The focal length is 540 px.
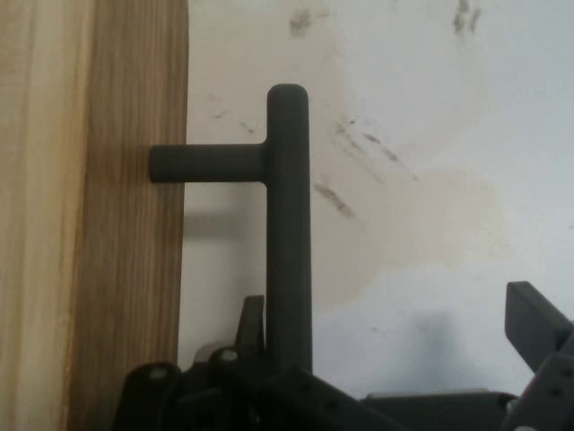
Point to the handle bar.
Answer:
(289,224)

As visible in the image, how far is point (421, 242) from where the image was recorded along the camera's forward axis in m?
0.249

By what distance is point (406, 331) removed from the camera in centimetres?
24.0

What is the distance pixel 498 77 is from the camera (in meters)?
0.266

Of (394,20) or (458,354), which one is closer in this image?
(458,354)

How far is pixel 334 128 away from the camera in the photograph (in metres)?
0.263

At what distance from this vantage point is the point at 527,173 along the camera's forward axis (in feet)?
0.835

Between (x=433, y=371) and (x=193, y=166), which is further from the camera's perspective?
(x=433, y=371)

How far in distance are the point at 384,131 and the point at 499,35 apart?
7.6 cm

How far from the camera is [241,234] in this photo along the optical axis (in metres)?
0.253

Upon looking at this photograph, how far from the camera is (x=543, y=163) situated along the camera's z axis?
255 millimetres

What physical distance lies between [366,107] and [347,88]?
0.044ft

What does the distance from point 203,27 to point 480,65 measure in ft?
0.457

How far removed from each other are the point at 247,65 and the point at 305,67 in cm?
2.9

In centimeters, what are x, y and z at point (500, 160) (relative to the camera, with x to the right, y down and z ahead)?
(10.0, -2.6, 25.6)

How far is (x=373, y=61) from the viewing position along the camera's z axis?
0.886ft

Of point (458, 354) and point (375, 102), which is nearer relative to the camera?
point (458, 354)

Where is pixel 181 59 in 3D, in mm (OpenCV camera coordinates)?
(-50, -73, 255)
